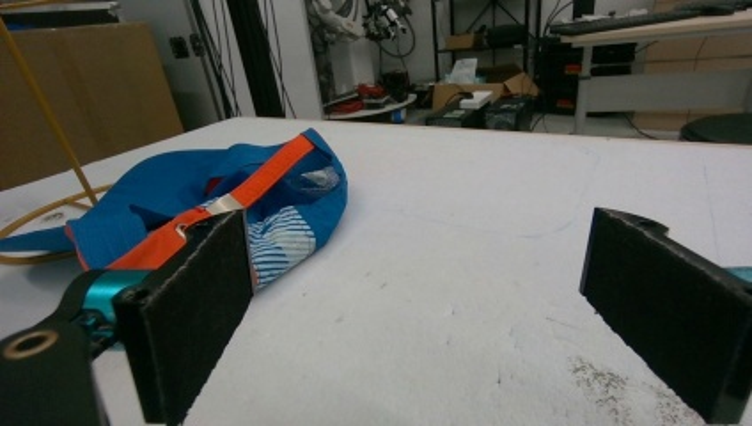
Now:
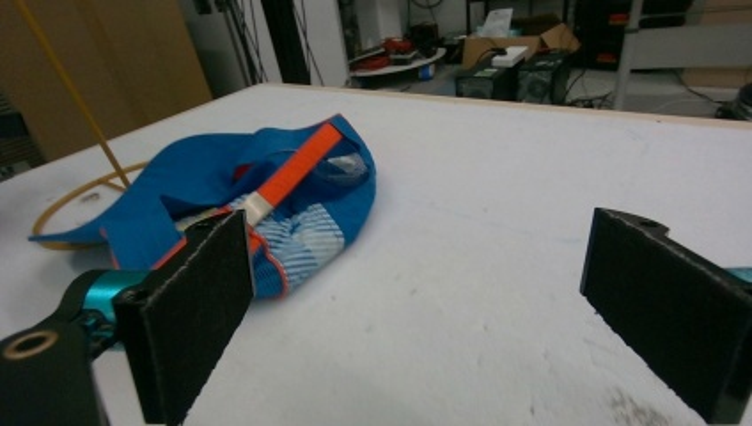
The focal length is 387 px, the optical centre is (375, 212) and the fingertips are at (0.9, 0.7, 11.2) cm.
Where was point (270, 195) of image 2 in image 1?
[242, 197]
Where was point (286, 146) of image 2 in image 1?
[259, 159]
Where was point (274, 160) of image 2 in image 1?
[246, 170]
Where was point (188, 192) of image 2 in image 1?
[159, 205]
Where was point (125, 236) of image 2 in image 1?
[95, 246]
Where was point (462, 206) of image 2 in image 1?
[430, 212]
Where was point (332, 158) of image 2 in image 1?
[305, 173]
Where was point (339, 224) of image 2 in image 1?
[310, 225]
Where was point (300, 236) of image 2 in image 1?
[271, 235]
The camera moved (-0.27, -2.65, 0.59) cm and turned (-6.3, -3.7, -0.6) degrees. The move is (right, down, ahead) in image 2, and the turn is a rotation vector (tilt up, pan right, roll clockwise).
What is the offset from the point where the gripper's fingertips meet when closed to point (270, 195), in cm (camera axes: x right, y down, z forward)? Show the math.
Same point in image 1: (242, 197)
Lens distortion: small
Without the rotation = (242, 197) rotated by (6.3, 3.7, 0.6) degrees = (269, 153)
Disparity in y = 153 - 195 = -42 px
Pixels from centre = 153 - 212 = -59 px
Depth = (focal length × move down - pixels from centre × move ahead) / disparity = (387 × (-2.65) - (-59) × 0.59) / (-42) = (-1025.55 - (-34.81)) / (-42) = -990.74 / (-42) = 23.6 cm
Right of the camera = (x - centre x) × depth / focal length = (270 - 375) × 23.6 / 387 = -6.4 cm
Down from the camera = (y - centre y) × depth / focal length = (195 - 212) × 23.6 / 387 = -1.0 cm
From the fingertips = (right, down, depth) - fingertips = (-6.4, -1.0, 23.6) - (0.9, 0.7, 11.2) = (-7.3, -1.7, 12.4) cm
Between the fingers? no
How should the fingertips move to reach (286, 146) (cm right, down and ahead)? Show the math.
Same point in image 1: (259, 159)
Lens distortion: small
Without the rotation = (259, 159) rotated by (6.3, 3.7, 0.6) degrees = (284, 115)
Disparity in y = 115 - 146 = -31 px
Pixels from centre = 115 - 212 = -97 px
Depth = (focal length × move down - pixels from centre × move ahead) / disparity = (387 × (-2.65) - (-97) × 0.59) / (-31) = (-1025.55 - (-57.23)) / (-31) = -968.32 / (-31) = 31.2 cm
Right of the camera = (x - centre x) × depth / focal length = (286 - 375) × 31.2 / 387 = -7.2 cm
Down from the camera = (y - centre y) × depth / focal length = (146 - 212) × 31.2 / 387 = -5.3 cm
From the fingertips = (right, down, depth) - fingertips = (-7.2, -5.3, 31.2) - (0.9, 0.7, 11.2) = (-8.1, -6.0, 20.0) cm
Between the fingers? no
